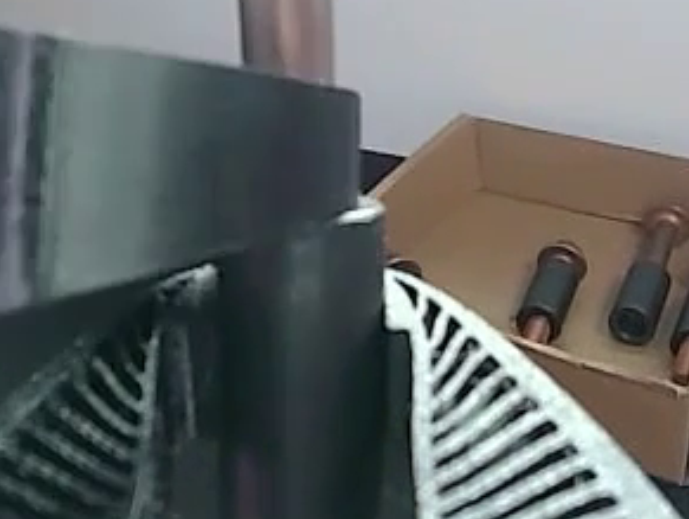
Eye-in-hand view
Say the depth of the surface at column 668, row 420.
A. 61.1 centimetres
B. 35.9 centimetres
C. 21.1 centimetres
B
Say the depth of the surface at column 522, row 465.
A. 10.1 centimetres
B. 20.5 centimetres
A
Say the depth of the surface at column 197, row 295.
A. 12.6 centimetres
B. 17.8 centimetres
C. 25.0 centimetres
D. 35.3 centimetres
A
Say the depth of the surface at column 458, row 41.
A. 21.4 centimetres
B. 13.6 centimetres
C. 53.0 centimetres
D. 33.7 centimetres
C
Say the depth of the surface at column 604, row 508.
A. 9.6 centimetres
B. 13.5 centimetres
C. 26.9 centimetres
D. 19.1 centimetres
A
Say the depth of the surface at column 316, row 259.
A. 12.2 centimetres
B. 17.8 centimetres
A
